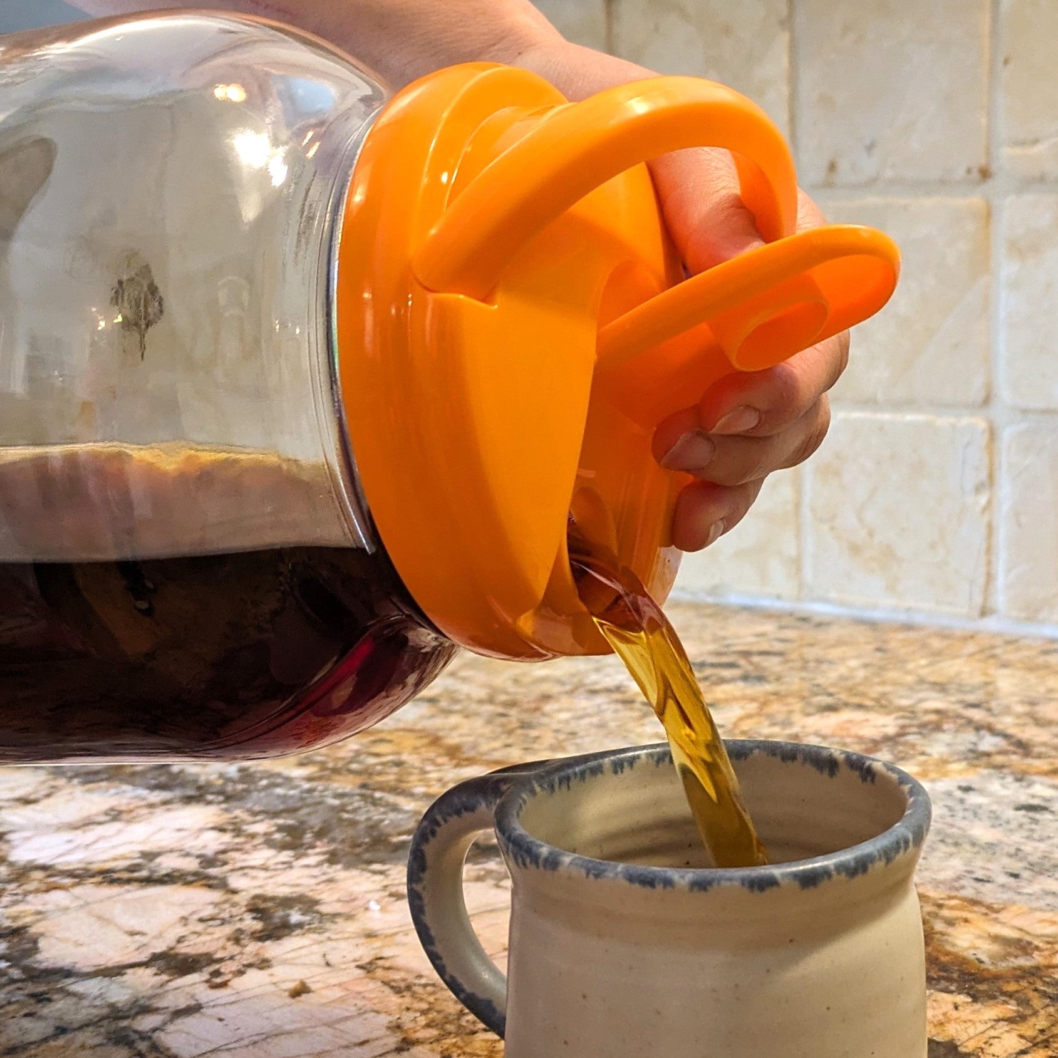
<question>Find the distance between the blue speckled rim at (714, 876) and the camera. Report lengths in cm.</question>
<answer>roughly 39.4 centimeters</answer>
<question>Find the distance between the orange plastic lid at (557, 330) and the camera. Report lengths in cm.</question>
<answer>roughly 43.5 centimeters</answer>
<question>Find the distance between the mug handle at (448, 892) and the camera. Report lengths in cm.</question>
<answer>roughly 48.3 centimeters</answer>
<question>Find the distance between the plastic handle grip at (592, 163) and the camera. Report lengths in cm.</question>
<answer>roughly 40.9 centimeters</answer>
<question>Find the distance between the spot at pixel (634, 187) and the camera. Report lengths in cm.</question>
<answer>roughly 46.0 centimeters</answer>
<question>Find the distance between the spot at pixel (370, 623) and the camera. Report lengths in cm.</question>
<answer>roughly 45.9 centimeters</answer>
